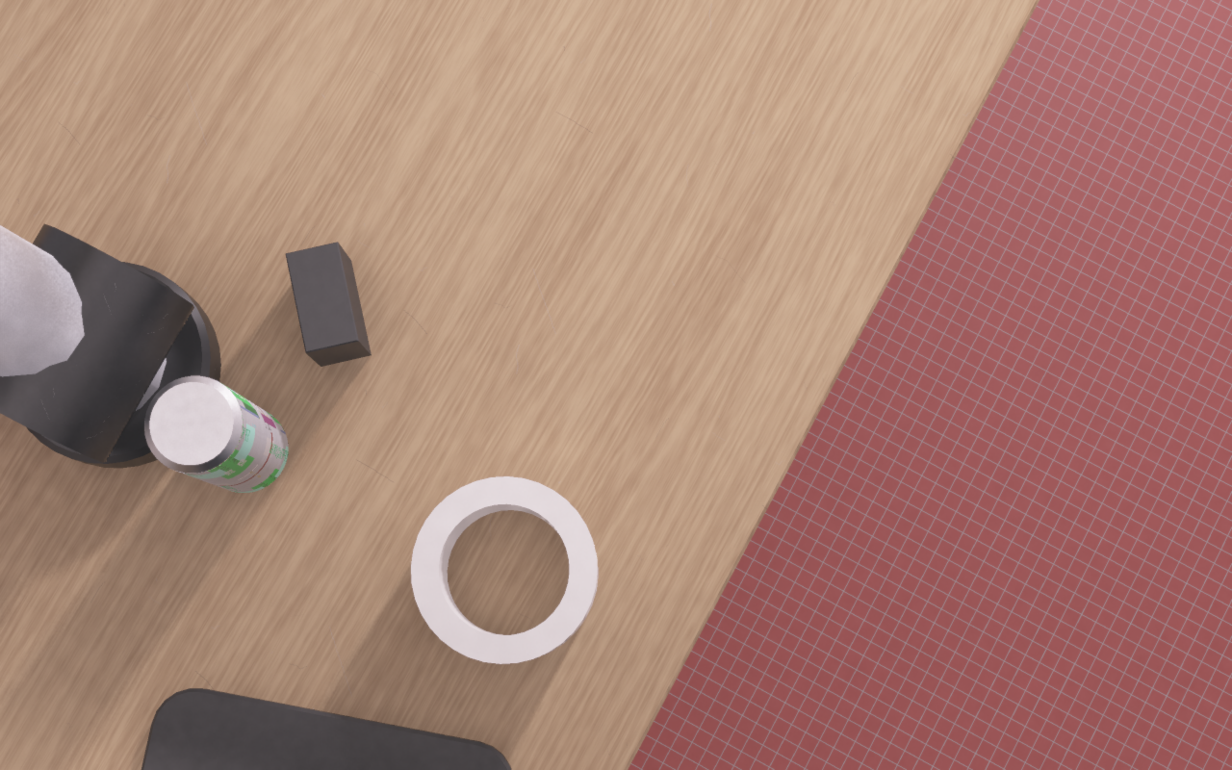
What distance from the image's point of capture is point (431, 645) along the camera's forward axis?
100.7cm

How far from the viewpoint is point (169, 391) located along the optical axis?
0.895 metres

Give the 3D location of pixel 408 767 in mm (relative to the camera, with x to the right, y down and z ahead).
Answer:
(-123, 227, 987)

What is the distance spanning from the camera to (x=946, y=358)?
5.608ft

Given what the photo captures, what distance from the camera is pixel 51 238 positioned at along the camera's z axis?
2.991ft

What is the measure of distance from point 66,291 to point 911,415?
1.009 meters

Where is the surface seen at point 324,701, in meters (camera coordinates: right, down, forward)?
(-0.175, 0.191, 1.002)

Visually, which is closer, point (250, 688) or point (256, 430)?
point (256, 430)

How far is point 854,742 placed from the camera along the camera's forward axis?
65.05 inches

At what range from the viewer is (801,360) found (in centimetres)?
103.2

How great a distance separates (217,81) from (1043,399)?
0.967 meters

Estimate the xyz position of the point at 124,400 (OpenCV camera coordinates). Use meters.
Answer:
(-0.273, 0.009, 0.926)

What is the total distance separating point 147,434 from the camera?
893 mm

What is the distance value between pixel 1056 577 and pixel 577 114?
85.9cm

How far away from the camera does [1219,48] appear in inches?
69.20

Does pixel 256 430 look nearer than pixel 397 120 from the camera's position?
Yes

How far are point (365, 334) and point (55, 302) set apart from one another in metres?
0.203

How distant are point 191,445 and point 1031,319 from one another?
3.472 feet

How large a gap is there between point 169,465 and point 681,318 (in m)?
0.327

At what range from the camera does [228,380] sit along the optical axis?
103.1cm

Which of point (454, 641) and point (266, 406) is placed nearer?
point (454, 641)
